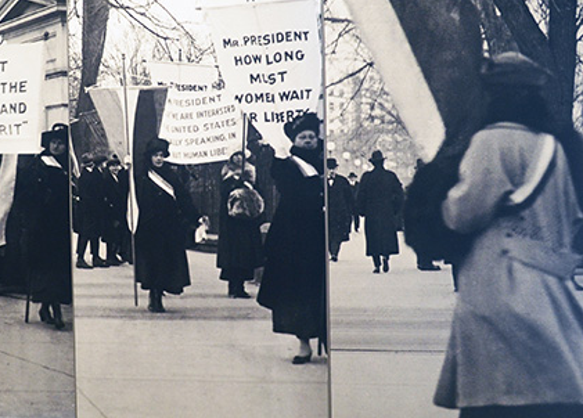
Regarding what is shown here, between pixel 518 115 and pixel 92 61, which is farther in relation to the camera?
pixel 92 61

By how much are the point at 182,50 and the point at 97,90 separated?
0.41 meters

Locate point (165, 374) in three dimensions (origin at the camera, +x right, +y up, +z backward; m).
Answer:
(-0.52, -0.68, -3.34)

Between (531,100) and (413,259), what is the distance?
0.66 meters

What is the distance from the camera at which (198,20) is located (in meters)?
3.19

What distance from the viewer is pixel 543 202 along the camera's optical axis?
9.10 feet

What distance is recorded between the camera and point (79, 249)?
3405mm

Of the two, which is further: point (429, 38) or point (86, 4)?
point (86, 4)

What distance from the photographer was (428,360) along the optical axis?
2918 mm

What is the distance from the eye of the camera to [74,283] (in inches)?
135

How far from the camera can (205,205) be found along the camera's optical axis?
10.8 feet

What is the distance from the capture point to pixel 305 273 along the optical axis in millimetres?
3234

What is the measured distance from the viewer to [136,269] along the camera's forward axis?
3.36 m

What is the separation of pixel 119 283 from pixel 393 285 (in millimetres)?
1163

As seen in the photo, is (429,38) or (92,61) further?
(92,61)

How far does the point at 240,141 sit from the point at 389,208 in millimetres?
668

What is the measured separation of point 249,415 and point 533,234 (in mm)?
1310

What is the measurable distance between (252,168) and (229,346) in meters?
0.72

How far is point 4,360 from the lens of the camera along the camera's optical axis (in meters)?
3.81

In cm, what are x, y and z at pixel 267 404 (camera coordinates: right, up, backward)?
(-10, -77, -327)

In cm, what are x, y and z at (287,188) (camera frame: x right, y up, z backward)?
(-2, 8, -319)
